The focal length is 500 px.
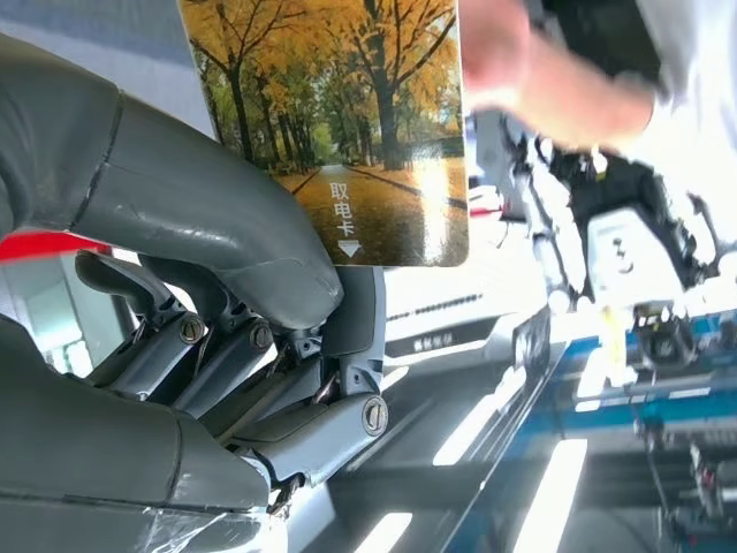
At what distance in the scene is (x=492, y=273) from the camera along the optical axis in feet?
27.613

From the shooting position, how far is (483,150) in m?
3.512

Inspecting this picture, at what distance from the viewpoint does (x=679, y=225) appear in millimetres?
1851

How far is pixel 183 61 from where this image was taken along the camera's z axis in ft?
6.501

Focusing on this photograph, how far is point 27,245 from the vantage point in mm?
853

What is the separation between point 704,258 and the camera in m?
1.858

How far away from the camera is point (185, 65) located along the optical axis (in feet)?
6.579
